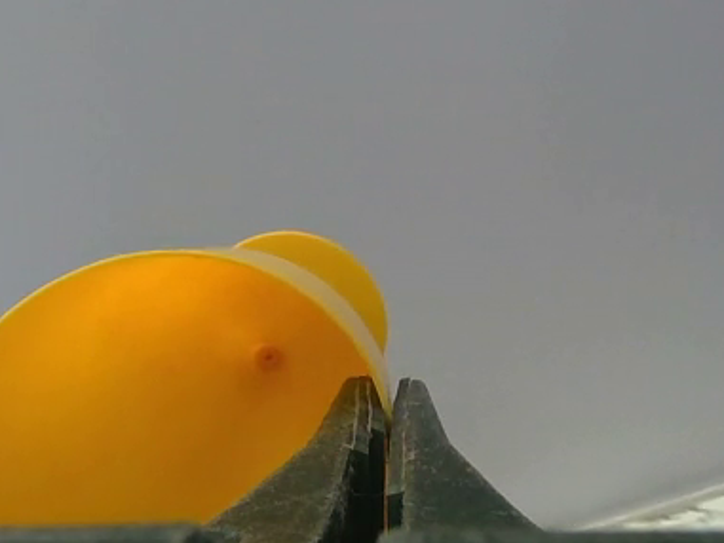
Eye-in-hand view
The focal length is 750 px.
Q: camera to the surface at (84, 361) distance pls
Give it in centimetres.
A: 15.6
Q: I'd like to know which is nearer the camera: the surface at (409, 392) or the surface at (154, 33).
A: surface at (409, 392)
Q: Is the surface at (287, 112) less than 100 cm away from where the picture was taken? Reply YES or NO.
A: YES
Q: How far away from the viewer does the surface at (86, 190) sit in centimetres?
A: 77.4
Q: For the surface at (538, 217) and the surface at (92, 471), how much farther from the camera is the first in centimetres?
A: 52.8
Q: How far apart, point to point, are the surface at (409, 392) and the surface at (86, 190) in centimetres?
A: 71.0
